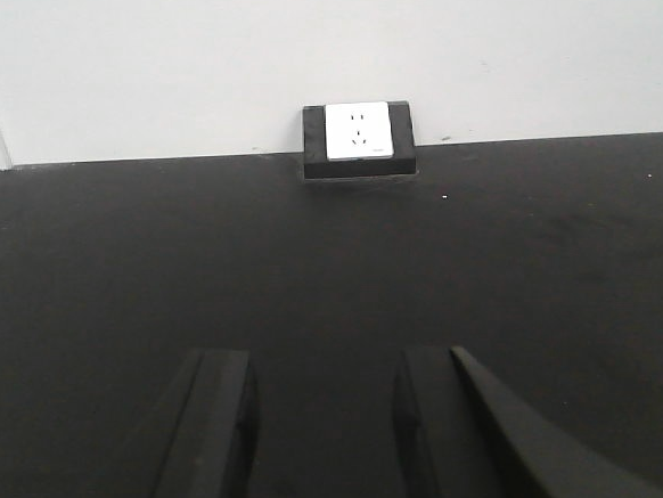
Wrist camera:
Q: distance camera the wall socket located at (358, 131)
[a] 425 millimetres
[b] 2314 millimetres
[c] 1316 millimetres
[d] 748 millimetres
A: d
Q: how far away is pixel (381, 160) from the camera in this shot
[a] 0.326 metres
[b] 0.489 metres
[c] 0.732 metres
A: c
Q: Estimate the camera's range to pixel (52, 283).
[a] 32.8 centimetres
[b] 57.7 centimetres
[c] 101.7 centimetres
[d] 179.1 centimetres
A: b
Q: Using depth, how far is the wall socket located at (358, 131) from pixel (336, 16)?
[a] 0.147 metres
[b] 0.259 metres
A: a
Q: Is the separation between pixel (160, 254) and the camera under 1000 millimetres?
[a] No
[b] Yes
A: b
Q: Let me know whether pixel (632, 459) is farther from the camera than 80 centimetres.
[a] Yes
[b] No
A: b
